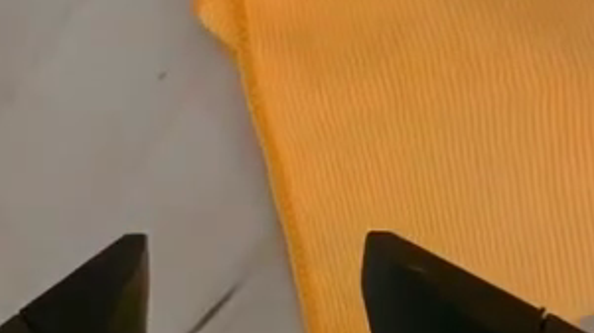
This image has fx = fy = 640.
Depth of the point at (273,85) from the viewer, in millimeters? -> Close to 209 millimeters.
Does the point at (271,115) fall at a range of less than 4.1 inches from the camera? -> No.
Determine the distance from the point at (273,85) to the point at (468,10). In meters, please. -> It comes to 0.066 meters.
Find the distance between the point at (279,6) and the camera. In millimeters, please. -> Its depth is about 209 millimeters.
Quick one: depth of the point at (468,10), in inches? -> Maybe 8.4 inches.
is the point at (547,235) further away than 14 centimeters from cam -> Yes.
